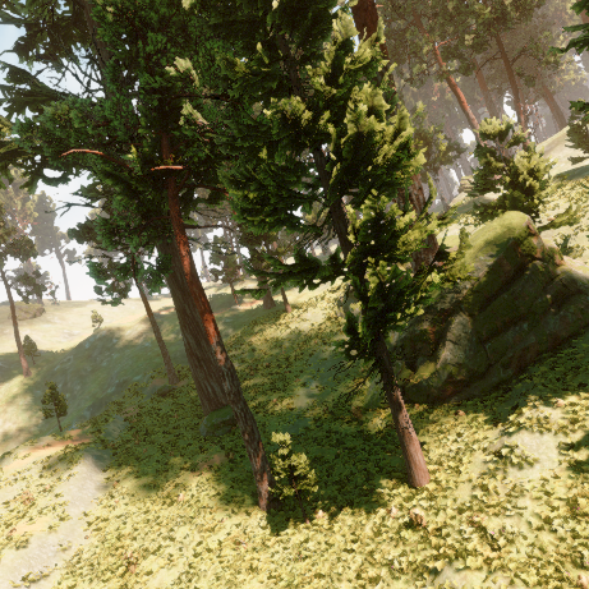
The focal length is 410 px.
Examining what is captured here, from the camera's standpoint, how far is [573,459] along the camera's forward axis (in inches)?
518

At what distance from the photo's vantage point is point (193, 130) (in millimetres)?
14877

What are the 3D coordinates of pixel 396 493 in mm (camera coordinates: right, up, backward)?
(3682, -7313, -15056)

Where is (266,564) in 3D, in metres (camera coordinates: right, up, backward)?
(-1.03, -9.51, -14.07)

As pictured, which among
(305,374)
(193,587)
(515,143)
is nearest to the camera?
(193,587)

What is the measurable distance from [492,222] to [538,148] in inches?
1457

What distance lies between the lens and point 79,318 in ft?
231

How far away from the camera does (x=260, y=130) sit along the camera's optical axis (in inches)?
587

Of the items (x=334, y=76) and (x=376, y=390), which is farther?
(x=376, y=390)

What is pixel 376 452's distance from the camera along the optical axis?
1788cm

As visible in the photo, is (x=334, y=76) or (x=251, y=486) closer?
(x=334, y=76)

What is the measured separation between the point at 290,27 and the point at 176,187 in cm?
763

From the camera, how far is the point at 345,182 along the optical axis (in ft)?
44.4

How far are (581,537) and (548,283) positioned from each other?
10.9 meters

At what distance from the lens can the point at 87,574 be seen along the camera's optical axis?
15.6m

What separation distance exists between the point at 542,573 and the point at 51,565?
17909 mm

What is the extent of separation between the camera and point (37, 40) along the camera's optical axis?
91.2 ft

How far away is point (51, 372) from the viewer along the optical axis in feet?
144

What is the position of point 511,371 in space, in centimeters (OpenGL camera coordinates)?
(918, -330, -1807)

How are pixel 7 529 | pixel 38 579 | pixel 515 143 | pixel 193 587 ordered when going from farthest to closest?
pixel 515 143, pixel 7 529, pixel 38 579, pixel 193 587

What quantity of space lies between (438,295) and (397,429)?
6.52 m

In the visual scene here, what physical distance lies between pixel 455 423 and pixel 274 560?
352 inches
